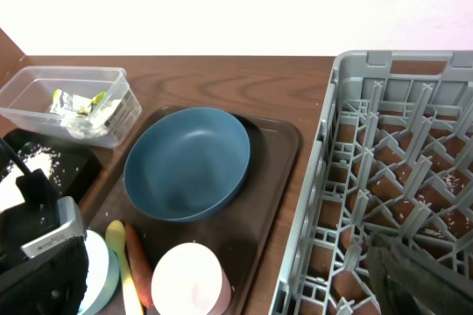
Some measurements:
Input: which direction should the robot hand go, and how much, to face the pink cup at (192, 292) straight on
Output: left: 3.0 cm and down: 16.8 cm
Input: What lateral correction lines the TCP up with the pale yellow spoon at (116, 228)?
Output: left: 16.5 cm
Input: How far is the pale yellow spoon at (116, 228) beyond where the jaws currently end, along the gripper axis?
Output: 28.0 cm
Input: How far must the jaws travel forward to reach the level of the pink cup at (192, 292)?
Output: 12.7 cm
